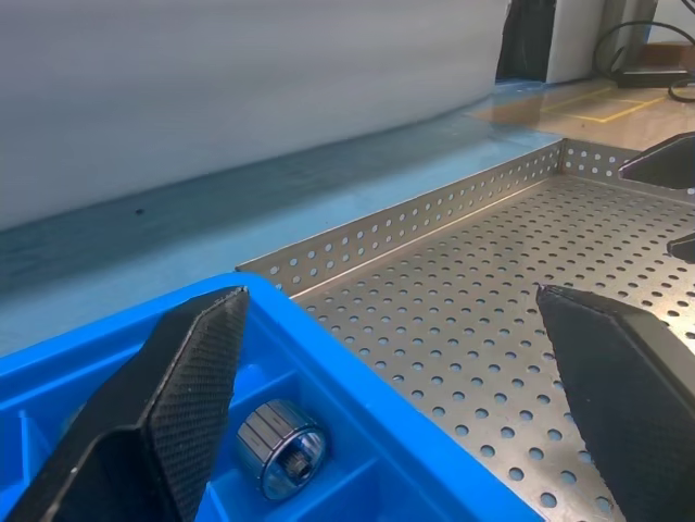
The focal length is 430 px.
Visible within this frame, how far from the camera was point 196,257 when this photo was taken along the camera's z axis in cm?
35.4

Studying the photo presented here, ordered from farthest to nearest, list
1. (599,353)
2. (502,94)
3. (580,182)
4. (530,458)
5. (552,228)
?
(502,94), (580,182), (552,228), (530,458), (599,353)

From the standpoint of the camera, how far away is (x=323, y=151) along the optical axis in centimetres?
59.2

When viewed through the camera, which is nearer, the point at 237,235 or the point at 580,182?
the point at 237,235

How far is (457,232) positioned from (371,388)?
9.17 inches

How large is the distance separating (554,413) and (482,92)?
0.742 m

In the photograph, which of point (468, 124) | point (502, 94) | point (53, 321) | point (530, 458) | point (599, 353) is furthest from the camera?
point (502, 94)

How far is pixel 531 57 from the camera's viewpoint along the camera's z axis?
2.963ft

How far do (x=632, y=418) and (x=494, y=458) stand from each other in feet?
0.403

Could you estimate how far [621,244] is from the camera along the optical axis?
0.325 m

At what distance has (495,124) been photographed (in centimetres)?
66.9

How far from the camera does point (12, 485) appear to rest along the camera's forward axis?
0.167m

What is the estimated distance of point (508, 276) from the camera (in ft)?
0.967

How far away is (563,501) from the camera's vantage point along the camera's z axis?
159 millimetres

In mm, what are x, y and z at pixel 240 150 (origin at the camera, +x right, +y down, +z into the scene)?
(-144, -147, 546)

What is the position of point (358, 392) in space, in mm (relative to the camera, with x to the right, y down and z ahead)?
(3, 46, 153)

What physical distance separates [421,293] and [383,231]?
0.071 meters

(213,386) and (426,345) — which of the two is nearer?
(213,386)

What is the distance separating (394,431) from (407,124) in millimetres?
636

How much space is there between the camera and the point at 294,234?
0.380m

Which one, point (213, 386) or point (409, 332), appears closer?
point (213, 386)

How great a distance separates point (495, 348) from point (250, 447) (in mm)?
141

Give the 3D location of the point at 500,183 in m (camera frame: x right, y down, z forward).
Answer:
(0.144, -0.078, 0.409)
